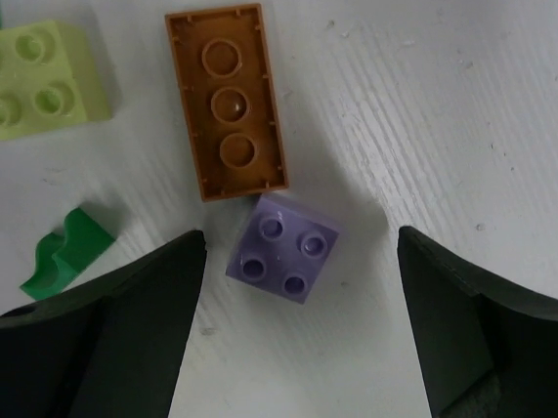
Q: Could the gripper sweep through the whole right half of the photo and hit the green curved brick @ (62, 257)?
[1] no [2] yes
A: [1]
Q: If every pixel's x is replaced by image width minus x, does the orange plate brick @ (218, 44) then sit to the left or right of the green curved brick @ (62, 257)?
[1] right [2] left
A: [2]
